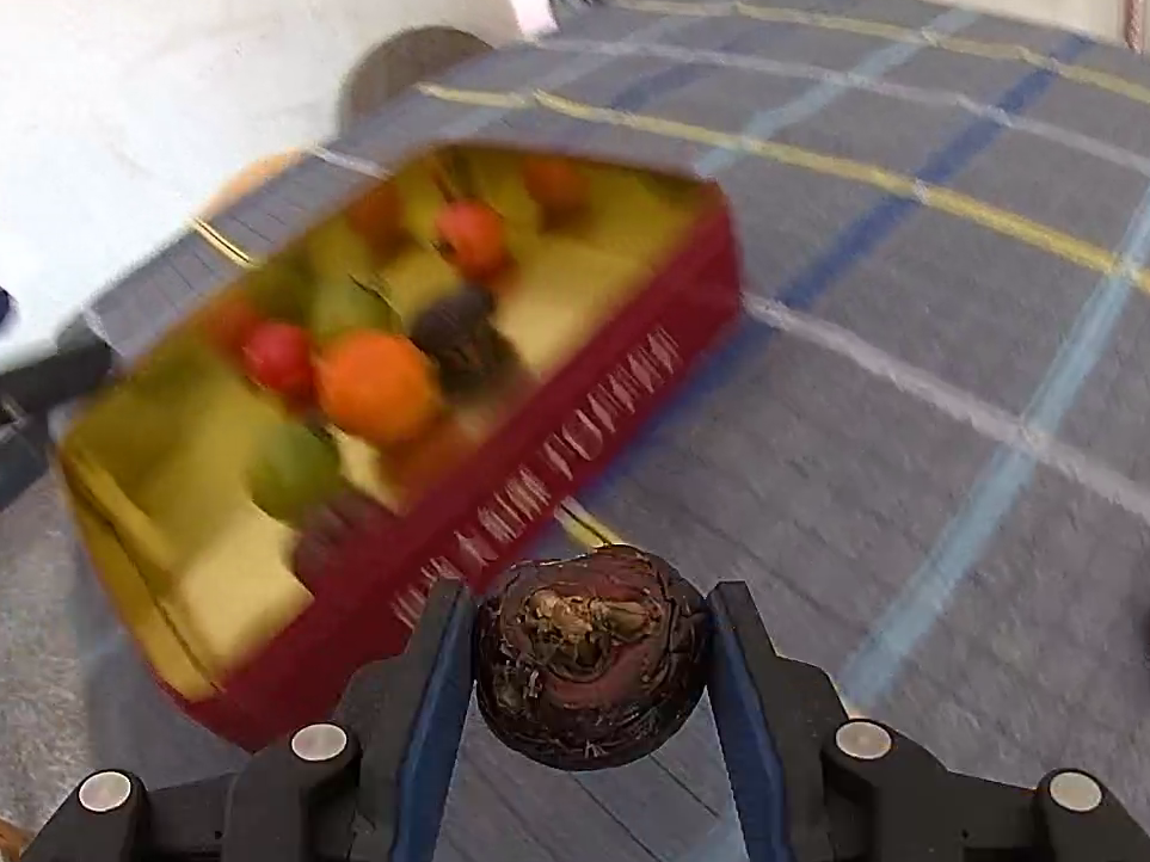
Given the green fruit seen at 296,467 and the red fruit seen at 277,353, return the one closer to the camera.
The green fruit is the nearer one.

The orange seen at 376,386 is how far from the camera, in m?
I'd say 0.244 meters.

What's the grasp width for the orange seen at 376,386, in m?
Looks like 0.043 meters.

